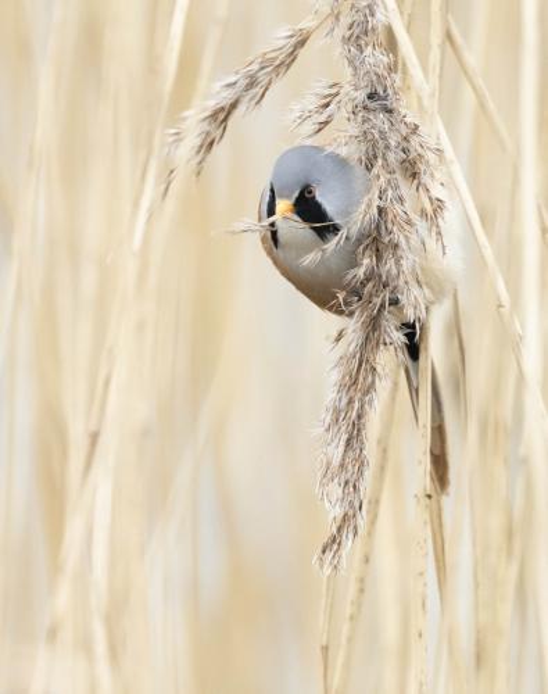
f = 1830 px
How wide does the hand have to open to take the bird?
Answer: 46mm.
